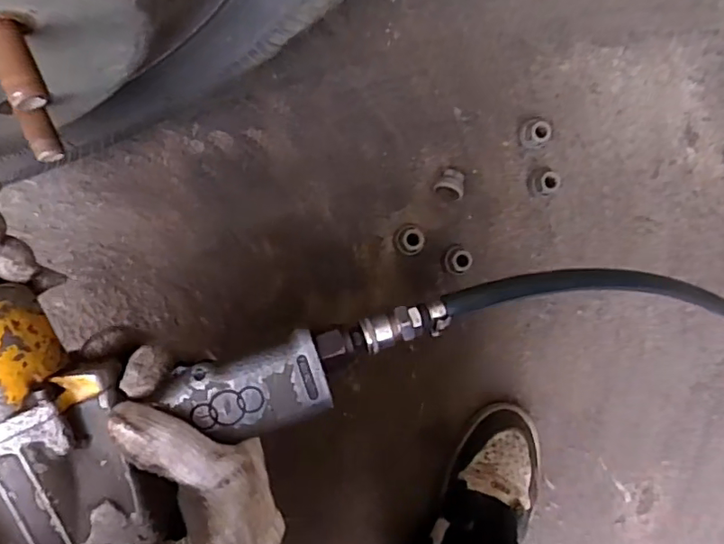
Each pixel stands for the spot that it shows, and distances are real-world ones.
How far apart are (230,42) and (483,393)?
1.453 feet

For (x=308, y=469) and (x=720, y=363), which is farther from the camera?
(x=720, y=363)

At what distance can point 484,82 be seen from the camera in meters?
0.595

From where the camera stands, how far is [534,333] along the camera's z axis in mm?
625

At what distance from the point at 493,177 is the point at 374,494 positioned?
1.205 feet

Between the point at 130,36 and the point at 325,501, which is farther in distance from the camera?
the point at 325,501

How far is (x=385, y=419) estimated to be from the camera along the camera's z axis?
0.602m

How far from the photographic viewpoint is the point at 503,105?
0.599m

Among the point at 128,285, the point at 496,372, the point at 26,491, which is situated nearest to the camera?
the point at 26,491

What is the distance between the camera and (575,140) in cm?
61.6

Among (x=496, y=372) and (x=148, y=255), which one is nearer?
(x=148, y=255)

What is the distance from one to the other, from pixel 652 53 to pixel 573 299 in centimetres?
28.6

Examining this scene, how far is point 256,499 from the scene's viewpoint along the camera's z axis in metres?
0.302

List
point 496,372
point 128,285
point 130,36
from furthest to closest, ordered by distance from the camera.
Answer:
point 496,372 → point 128,285 → point 130,36

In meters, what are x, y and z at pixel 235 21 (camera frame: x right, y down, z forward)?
(-0.077, -0.153, 0.338)

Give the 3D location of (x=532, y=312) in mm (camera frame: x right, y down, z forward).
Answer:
(191, 45, 620)

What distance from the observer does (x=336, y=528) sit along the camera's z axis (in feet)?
1.916

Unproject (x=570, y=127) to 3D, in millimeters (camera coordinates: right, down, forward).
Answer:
(230, -159, 610)

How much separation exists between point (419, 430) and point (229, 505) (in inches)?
13.86

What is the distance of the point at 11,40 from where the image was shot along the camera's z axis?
0.626 feet

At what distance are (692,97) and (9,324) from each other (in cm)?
68.5

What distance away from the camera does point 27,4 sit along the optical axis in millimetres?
186

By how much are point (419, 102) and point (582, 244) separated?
243 mm
